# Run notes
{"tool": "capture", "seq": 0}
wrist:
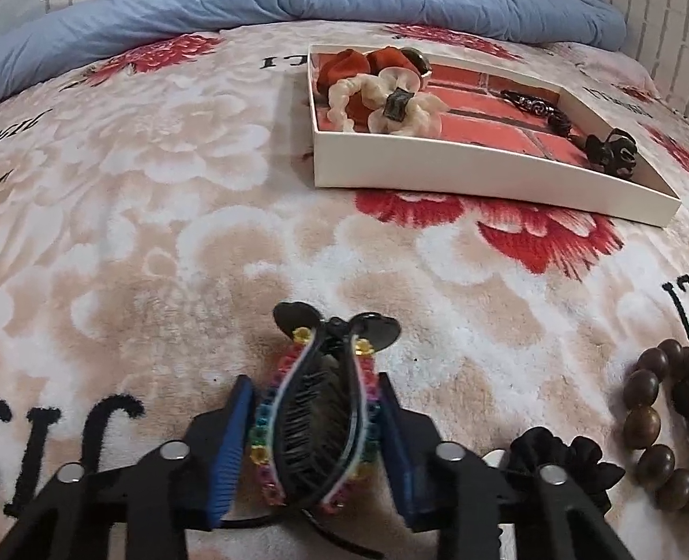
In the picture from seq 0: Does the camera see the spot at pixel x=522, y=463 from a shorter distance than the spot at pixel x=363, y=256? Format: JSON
{"estimate": true}
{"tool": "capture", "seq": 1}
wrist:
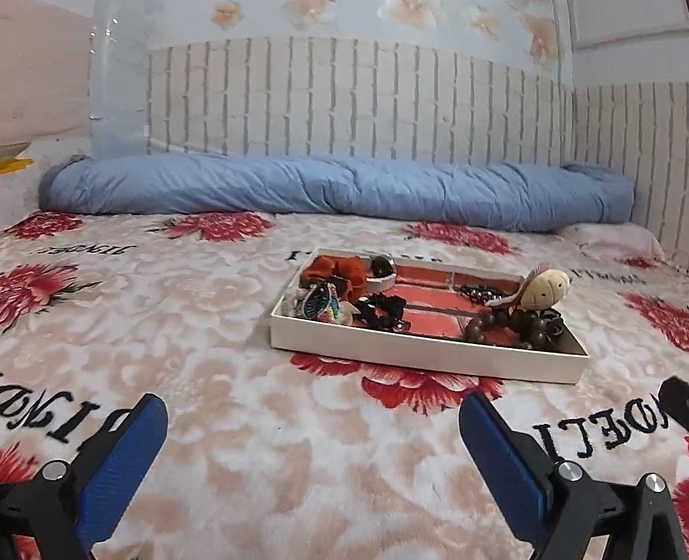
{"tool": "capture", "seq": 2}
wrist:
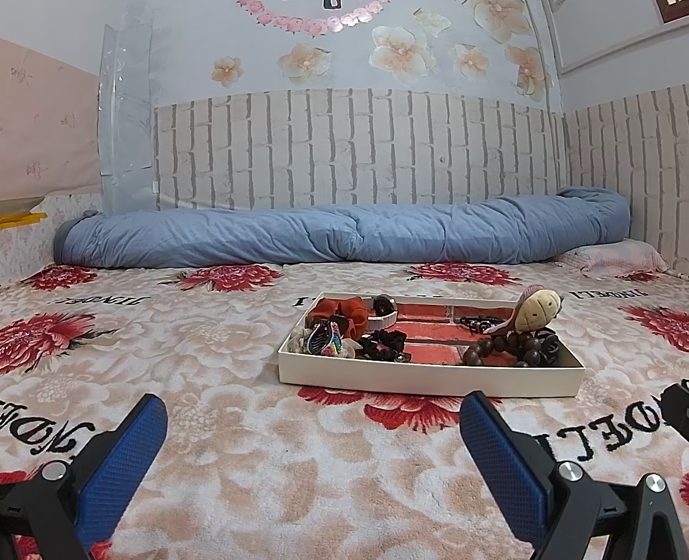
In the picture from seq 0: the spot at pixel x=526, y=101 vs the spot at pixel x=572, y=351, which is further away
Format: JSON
{"estimate": "spot at pixel x=526, y=101"}
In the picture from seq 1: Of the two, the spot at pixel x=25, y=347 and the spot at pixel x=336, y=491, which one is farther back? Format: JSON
{"estimate": "spot at pixel x=25, y=347"}
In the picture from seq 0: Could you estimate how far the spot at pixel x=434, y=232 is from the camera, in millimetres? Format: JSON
{"estimate_mm": 183}
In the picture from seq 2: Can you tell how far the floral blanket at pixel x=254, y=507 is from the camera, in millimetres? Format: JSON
{"estimate_mm": 190}
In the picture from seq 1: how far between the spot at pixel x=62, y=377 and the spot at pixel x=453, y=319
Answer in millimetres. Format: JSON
{"estimate_mm": 433}
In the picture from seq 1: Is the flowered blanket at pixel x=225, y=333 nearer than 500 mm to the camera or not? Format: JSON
{"estimate": true}
